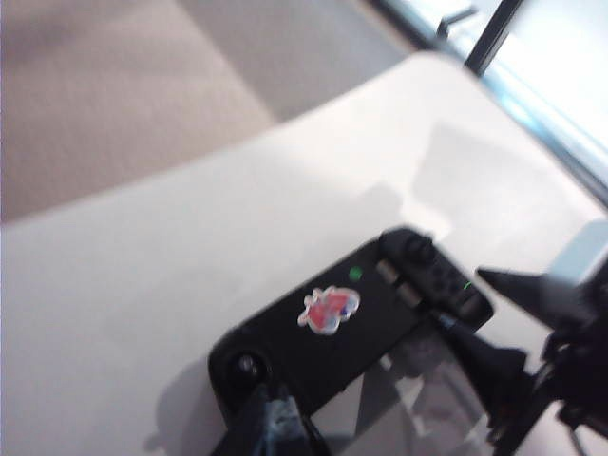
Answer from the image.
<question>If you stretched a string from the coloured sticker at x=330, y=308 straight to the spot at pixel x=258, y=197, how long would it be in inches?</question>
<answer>5.1 inches</answer>
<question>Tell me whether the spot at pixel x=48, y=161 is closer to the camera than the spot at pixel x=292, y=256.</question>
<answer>No</answer>
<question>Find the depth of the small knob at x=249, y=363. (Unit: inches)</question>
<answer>11.4 inches</answer>
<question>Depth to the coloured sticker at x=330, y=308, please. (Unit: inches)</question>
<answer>13.0 inches</answer>
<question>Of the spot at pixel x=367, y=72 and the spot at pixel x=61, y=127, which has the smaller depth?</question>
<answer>The spot at pixel x=61, y=127</answer>
